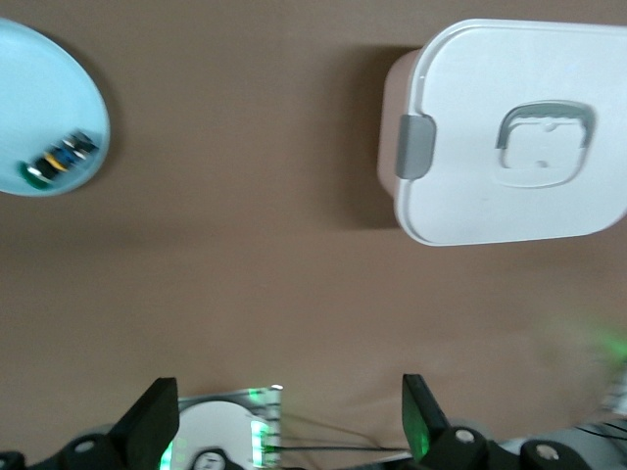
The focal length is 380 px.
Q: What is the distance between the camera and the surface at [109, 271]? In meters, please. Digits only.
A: 0.528
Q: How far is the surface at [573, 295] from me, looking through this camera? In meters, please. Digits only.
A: 0.758
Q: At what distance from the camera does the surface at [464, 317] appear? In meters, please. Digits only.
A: 0.717
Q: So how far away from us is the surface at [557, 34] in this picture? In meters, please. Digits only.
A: 0.371
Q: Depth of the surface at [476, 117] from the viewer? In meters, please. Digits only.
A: 0.390
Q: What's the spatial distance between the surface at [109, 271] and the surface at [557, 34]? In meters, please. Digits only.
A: 0.604
